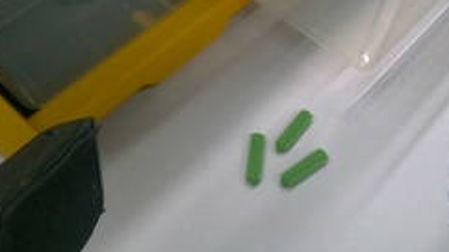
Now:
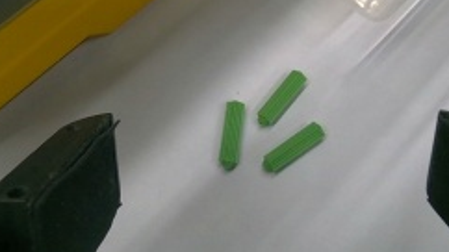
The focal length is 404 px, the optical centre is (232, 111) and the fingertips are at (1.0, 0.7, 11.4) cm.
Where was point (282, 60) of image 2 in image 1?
[293, 102]
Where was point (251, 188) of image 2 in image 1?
[270, 200]
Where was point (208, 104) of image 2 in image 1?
[236, 136]
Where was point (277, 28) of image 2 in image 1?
[288, 79]
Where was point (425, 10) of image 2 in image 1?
[404, 63]
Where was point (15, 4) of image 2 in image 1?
[90, 62]
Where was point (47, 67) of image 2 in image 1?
[112, 108]
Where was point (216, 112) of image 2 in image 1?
[242, 142]
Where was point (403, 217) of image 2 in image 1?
[393, 225]
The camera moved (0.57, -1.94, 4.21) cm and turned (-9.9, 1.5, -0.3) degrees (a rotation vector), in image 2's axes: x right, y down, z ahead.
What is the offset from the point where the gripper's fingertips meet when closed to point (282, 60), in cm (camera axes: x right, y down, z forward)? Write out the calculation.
Match in image 1: (293, 102)
Lens distortion: small
With the camera's turn undone = (293, 102) rotated by (9.9, -1.5, 0.3) degrees = (283, 32)
Shift in y = 32 − 60 = -28 px
Pixels from centre = 32 − 111 = -79 px
Depth = (focal length × move down − pixels from centre × move ahead) ÷ shift = (404 × (-1.94) − (-79) × 4.21) ÷ (-28) = (-783.76 − (-332.59)) ÷ (-28) = -451.17 ÷ (-28) = 16.1 cm
Right of the camera = (x − centre x) × depth ÷ focal length = (282 − 232) × 16.1 ÷ 404 = 2.0 cm
Down from the camera = (y − centre y) × depth ÷ focal length = (60 − 111) × 16.1 ÷ 404 = -2.0 cm
From the fingertips = (right, down, depth) − fingertips = (2.0, -2.0, 16.1) − (1.0, 0.7, 11.4) = (1.0, -2.7, 4.7) cm
Would closing now pinch that exact spot? no
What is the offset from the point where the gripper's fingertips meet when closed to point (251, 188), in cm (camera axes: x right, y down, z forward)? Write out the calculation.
Match in image 1: (270, 200)
Lens distortion: small
With the camera's turn undone = (270, 200) rotated by (9.9, -1.5, 0.3) degrees = (258, 129)
Shift in y = 129 − 188 = -59 px
Pixels from centre = 129 − 111 = 18 px
Depth = (focal length × move down − pixels from centre × move ahead) ÷ shift = (404 × (-1.94) − 18 × 4.21) ÷ (-59) = (-783.76 − 75.78) ÷ (-59) = -859.54 ÷ (-59) = 14.6 cm
Right of the camera = (x − centre x) × depth ÷ focal length = (251 − 232) × 14.6 ÷ 404 = 0.7 cm
Down from the camera = (y − centre y) × depth ÷ focal length = (188 − 111) × 14.6 ÷ 404 = 2.8 cm
From the fingertips = (right, down, depth) − fingertips = (0.7, 2.8, 14.6) − (1.0, 0.7, 11.4) = (-0.3, 2.1, 3.2) cm
Would closing now pinch that exact spot? no
